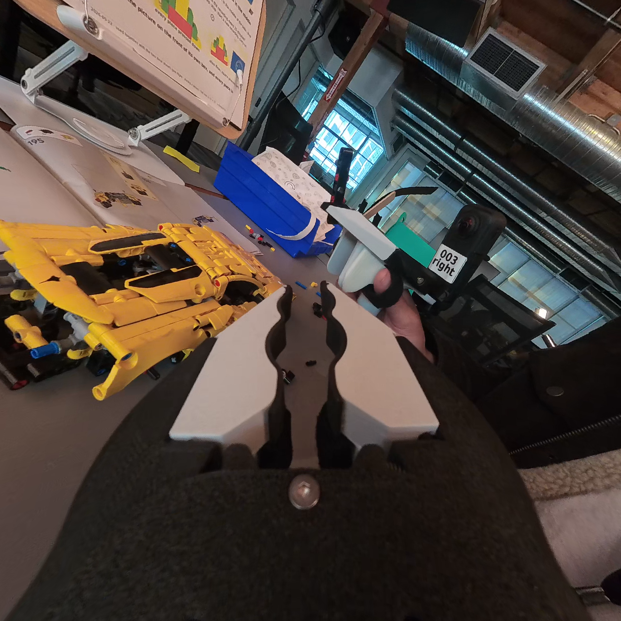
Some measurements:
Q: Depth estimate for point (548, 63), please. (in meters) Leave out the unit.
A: 2.951
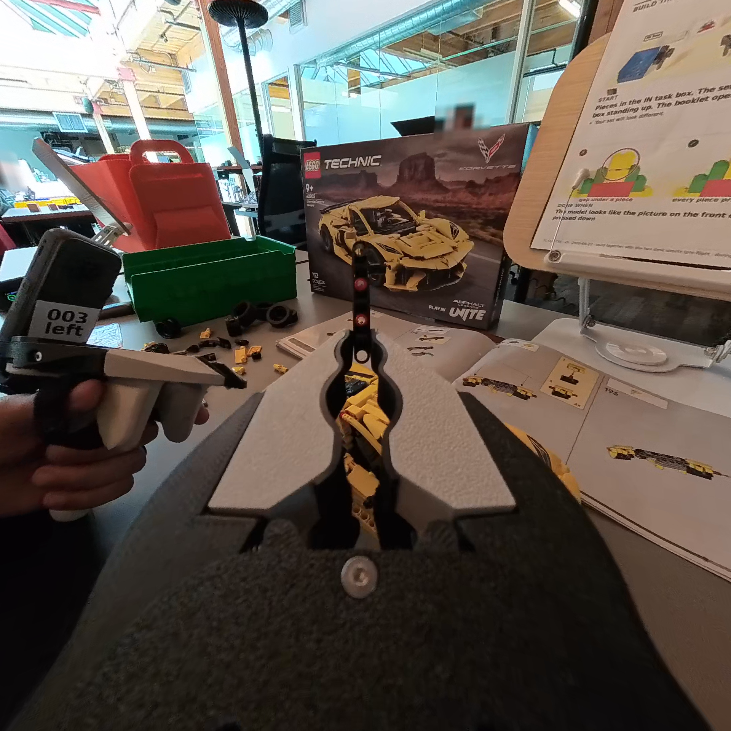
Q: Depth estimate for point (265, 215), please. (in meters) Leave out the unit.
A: 1.683
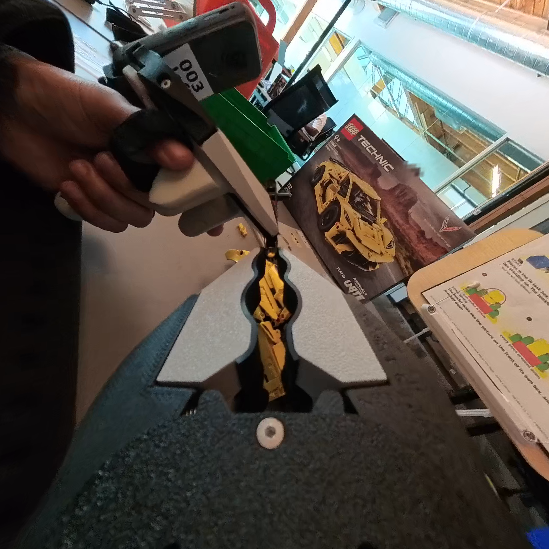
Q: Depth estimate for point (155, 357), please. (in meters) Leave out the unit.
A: 0.070
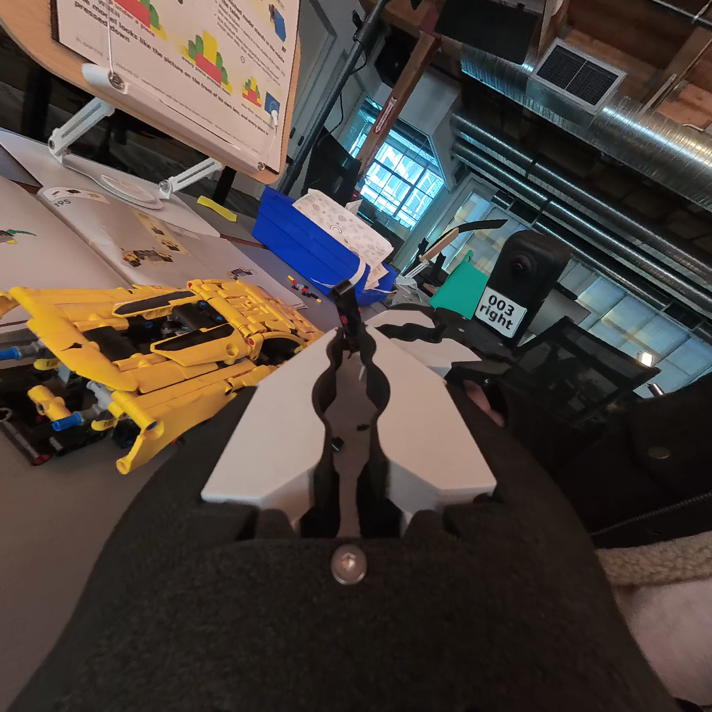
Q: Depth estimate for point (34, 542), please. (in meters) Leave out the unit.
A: 0.120
